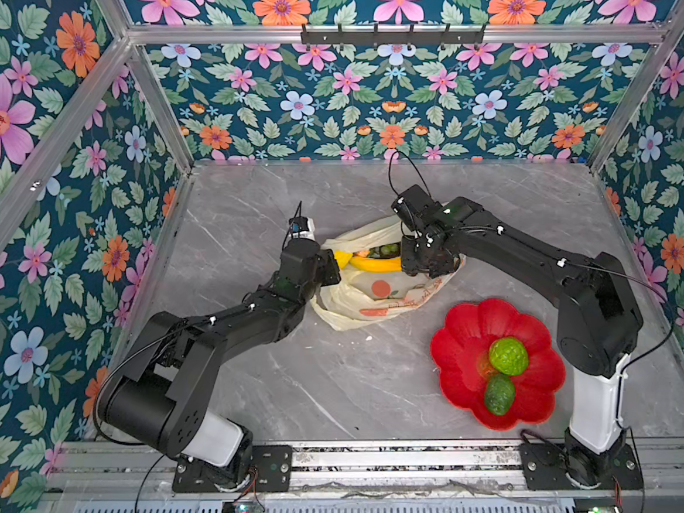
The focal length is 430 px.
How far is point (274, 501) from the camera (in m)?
0.72
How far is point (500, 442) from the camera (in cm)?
78.4
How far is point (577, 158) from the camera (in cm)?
126.0
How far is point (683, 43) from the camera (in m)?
0.93
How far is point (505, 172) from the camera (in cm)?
123.7
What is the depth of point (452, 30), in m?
0.94
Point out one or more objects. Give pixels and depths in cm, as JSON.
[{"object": "black hook rail", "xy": [448, 36], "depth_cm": 93.5}, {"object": "aluminium base rail", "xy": [465, 472], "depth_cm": 75.3}]
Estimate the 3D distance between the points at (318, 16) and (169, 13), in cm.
32.0
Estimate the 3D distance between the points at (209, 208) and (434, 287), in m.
0.63
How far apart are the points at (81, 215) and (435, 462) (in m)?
0.82
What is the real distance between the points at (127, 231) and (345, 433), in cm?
67.0
